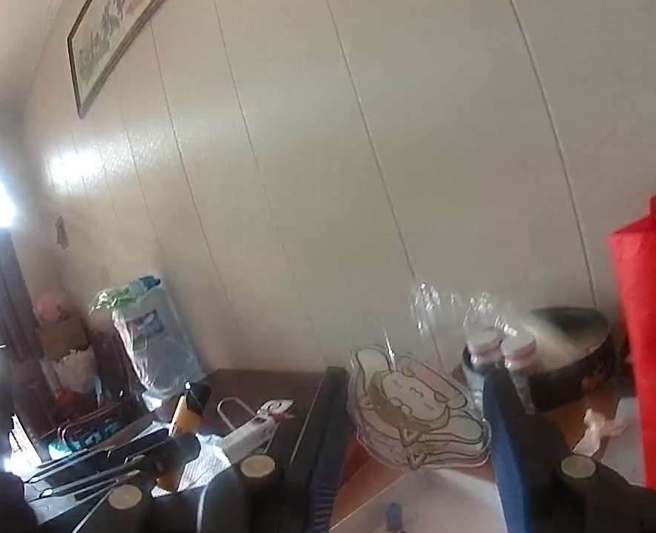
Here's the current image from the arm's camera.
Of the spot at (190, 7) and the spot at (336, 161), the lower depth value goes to the spot at (336, 161).
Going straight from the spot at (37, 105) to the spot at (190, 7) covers 224.7 centimetres.
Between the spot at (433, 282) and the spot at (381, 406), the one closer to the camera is the spot at (381, 406).
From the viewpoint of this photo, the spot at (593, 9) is 58.1 centimetres away.
